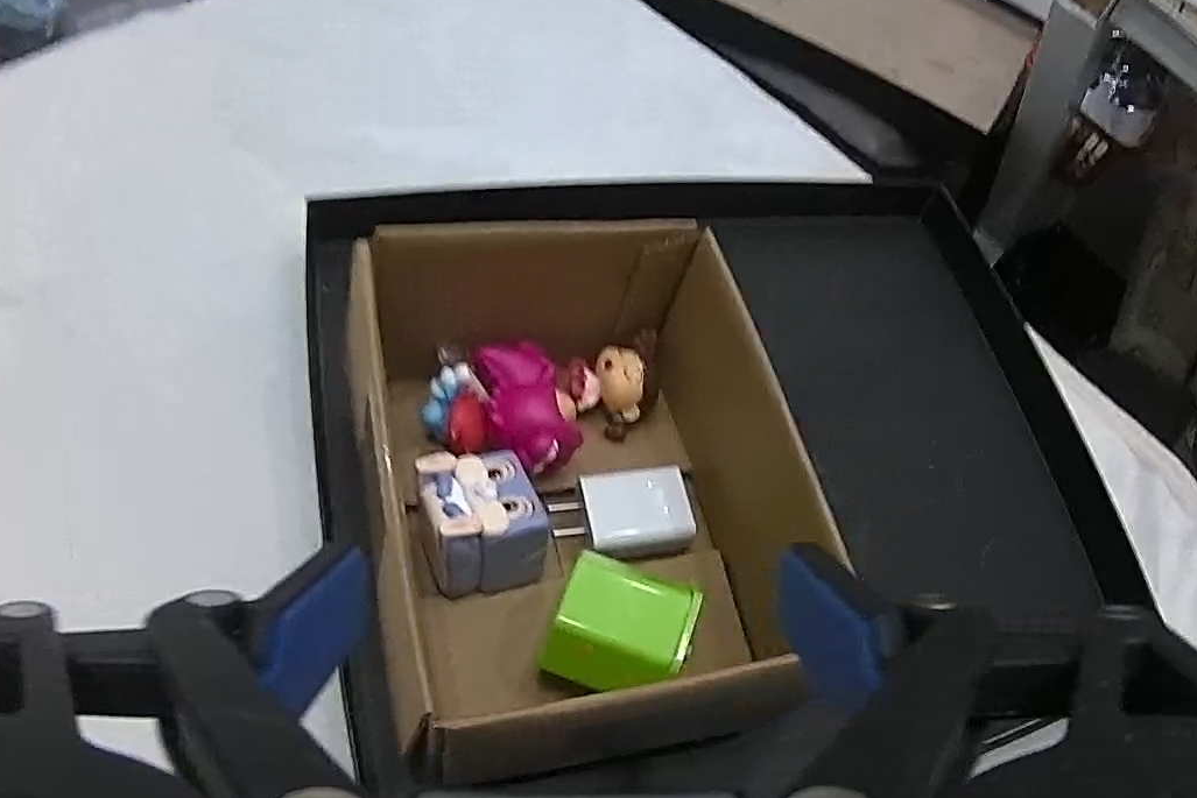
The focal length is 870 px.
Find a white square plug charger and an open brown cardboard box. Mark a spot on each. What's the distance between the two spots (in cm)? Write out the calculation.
White square plug charger: pixel (640, 508), depth ≈ 36.9 cm
Open brown cardboard box: pixel (800, 461), depth ≈ 31.4 cm
Offset across the image ≈ 6.1 cm
Depth offset = 36.9 - 31.4 = 5.5 cm
Distance = √(offset across the image² + depth offset²) = √(6.1² + 5.5²) = 8.2 cm
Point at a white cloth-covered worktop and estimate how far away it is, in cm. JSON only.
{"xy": [1, 330], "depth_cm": 39.5}
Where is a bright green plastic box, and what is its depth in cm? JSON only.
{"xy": [621, 621], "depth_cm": 30.2}
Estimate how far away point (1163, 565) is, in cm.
42.6
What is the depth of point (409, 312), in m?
0.375
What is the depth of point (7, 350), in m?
0.389
